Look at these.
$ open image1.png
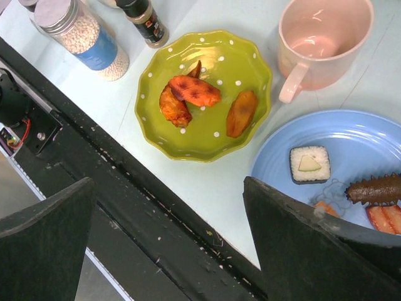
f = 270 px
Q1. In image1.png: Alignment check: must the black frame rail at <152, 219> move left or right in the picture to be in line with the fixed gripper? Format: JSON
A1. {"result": "right"}

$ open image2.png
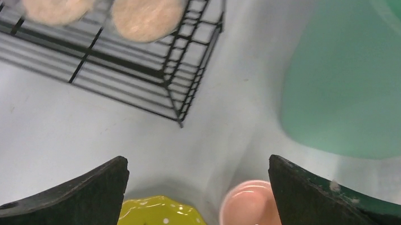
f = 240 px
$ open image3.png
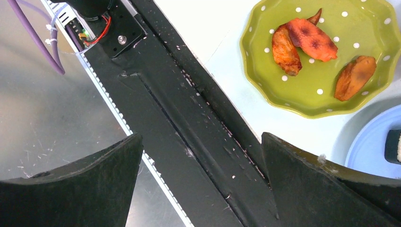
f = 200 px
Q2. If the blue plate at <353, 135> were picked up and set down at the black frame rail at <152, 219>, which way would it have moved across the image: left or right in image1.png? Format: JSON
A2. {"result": "left"}

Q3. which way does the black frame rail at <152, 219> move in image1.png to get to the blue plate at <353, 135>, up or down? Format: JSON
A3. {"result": "up"}

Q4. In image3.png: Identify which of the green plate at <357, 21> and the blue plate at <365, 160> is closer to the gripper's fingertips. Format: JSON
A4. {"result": "blue plate"}

